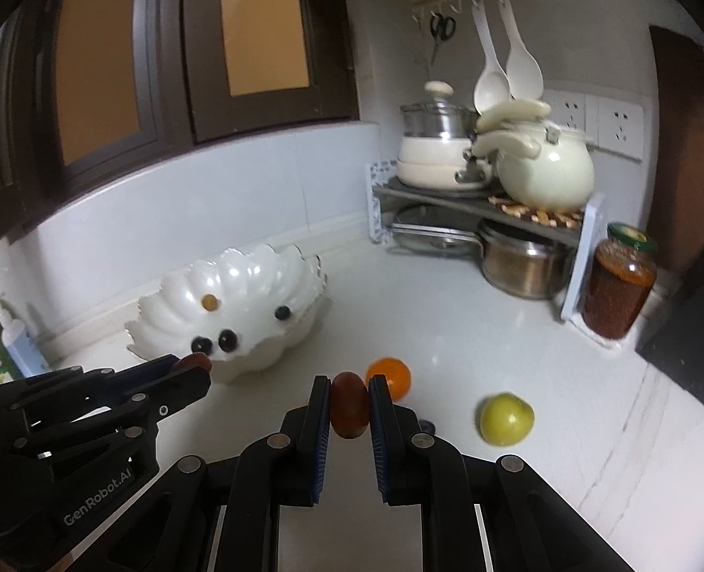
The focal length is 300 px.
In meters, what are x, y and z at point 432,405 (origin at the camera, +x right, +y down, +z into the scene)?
(0.078, 0.114, 0.263)

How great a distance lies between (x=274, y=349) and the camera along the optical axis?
0.282 meters

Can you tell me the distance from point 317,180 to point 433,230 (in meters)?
0.238

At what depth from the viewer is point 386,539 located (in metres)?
0.156

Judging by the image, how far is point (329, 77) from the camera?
518mm

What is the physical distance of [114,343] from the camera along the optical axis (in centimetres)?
39.0

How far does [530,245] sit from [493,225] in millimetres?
71

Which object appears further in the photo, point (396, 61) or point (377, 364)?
point (396, 61)

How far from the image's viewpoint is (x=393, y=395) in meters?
0.261

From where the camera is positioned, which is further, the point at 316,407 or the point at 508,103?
the point at 508,103

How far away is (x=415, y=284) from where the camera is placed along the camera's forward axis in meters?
0.461

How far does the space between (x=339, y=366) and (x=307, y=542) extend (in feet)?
0.636

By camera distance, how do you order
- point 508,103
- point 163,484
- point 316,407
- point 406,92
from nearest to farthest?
point 163,484 → point 316,407 → point 508,103 → point 406,92

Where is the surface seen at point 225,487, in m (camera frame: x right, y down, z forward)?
(-0.034, 0.053, 0.060)

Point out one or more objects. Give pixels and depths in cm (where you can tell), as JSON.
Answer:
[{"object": "bottle", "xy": [19, 341]}, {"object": "green apple", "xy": [506, 417], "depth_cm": 19.5}, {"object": "bowl", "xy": [276, 352], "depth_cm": 28.9}]

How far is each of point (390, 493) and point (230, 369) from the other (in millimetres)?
242

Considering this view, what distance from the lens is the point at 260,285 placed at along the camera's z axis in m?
0.458

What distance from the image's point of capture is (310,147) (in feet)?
1.661
